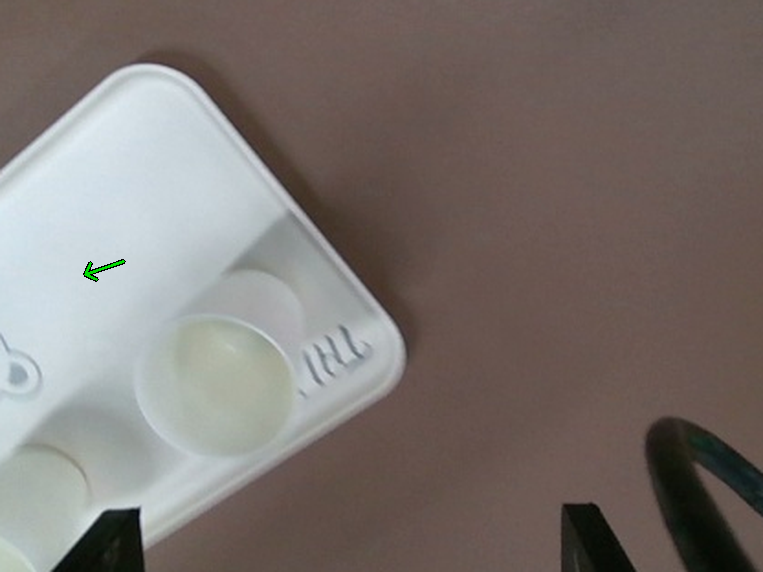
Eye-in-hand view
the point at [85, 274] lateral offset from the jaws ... Left: 15.8 centimeters
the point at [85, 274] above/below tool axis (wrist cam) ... Up: 2.5 centimeters
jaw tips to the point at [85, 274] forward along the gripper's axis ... 22.9 centimeters
